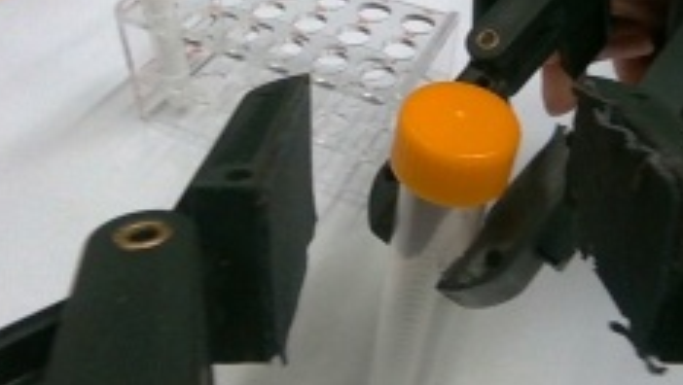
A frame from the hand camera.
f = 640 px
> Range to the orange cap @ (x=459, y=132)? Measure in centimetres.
10.5
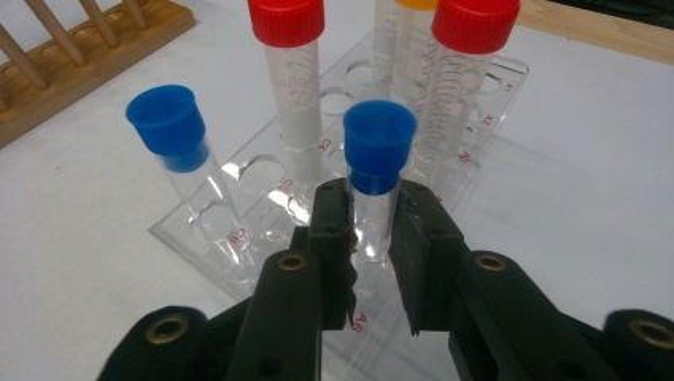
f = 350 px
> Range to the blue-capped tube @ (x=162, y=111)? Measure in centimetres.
8.3
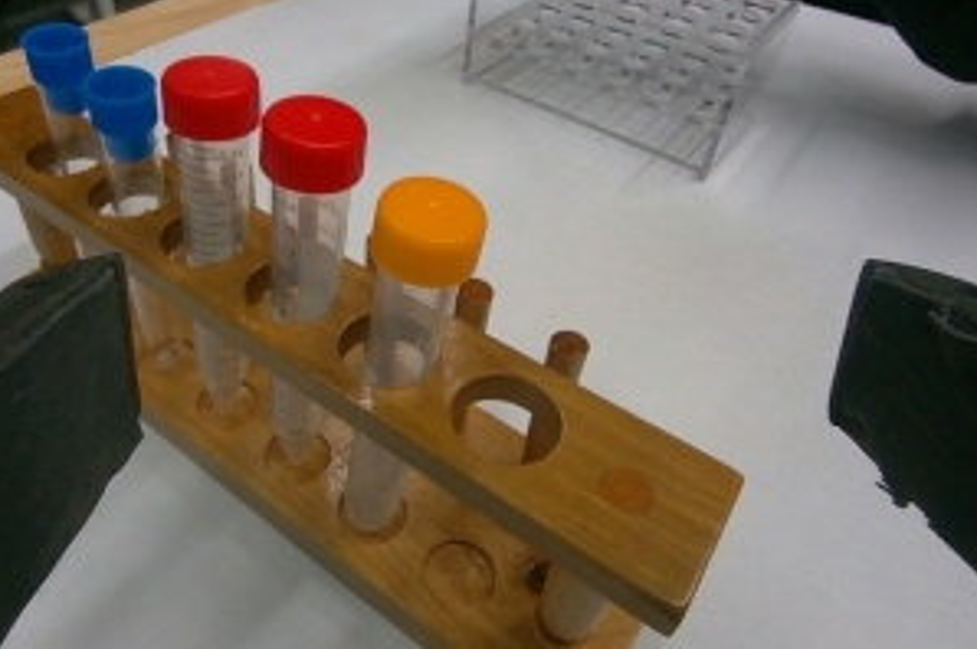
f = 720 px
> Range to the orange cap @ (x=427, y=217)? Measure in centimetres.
13.0
